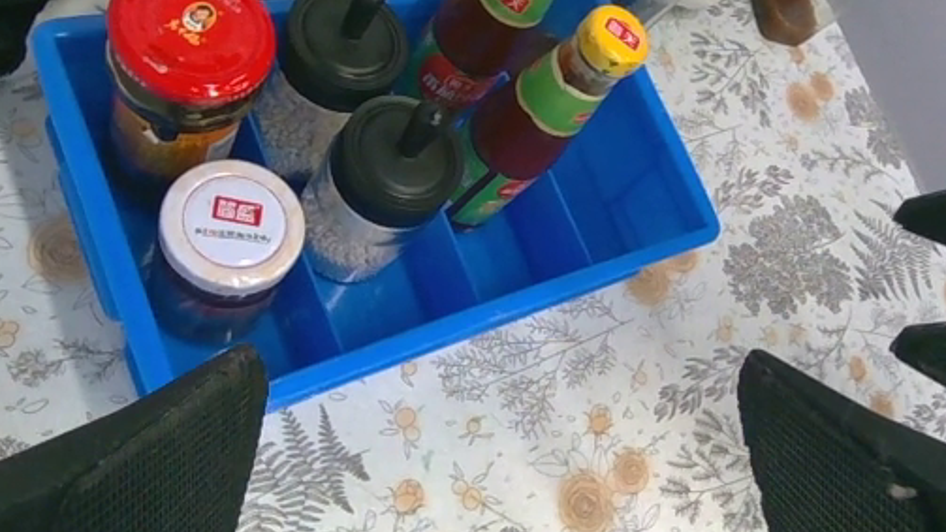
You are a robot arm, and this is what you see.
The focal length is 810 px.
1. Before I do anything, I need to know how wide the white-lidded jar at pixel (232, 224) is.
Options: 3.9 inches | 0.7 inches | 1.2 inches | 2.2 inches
2.2 inches
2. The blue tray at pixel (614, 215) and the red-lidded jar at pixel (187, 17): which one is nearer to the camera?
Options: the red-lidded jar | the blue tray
the red-lidded jar
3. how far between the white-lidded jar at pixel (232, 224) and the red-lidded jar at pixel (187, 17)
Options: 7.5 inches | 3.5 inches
3.5 inches
